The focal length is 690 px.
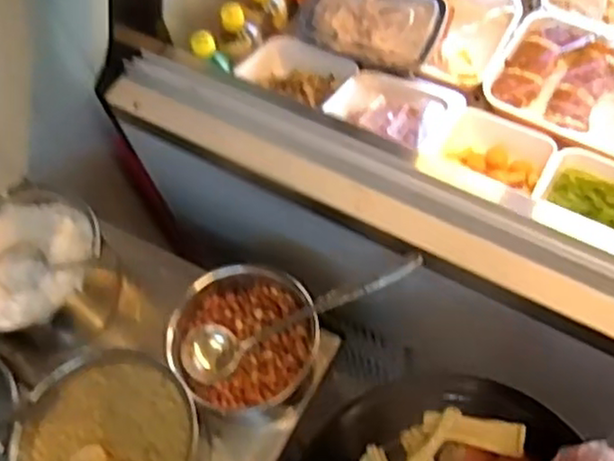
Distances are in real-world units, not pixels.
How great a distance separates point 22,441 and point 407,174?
49.8cm

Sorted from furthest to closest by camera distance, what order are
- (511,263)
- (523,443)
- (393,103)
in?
(393,103) → (511,263) → (523,443)

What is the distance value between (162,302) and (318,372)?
0.231m

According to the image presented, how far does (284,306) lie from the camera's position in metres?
0.767

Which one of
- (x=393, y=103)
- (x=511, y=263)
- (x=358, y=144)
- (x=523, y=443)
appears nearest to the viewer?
(x=523, y=443)

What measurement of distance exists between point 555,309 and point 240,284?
342 mm

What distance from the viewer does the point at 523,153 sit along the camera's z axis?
0.925 m

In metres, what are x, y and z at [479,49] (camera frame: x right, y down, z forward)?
(0.278, -0.291, 1.078)

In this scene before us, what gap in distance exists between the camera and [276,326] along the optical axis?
76.0 cm

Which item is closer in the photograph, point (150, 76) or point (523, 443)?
point (523, 443)

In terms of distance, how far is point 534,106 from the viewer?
1015 mm

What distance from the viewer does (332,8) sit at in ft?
3.436

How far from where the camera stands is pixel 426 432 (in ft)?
1.683

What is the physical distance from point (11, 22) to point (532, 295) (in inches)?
28.51

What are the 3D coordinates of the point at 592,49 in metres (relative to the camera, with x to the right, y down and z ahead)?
(0.446, -0.281, 1.039)

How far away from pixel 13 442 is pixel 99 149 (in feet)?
1.637

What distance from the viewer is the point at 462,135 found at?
3.117ft

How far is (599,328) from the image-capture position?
0.685 m

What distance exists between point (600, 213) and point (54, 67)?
2.507 ft

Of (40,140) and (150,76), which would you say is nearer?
(150,76)

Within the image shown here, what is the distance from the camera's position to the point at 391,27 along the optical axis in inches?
39.56

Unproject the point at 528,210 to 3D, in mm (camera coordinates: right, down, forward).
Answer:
(280, -26, 851)
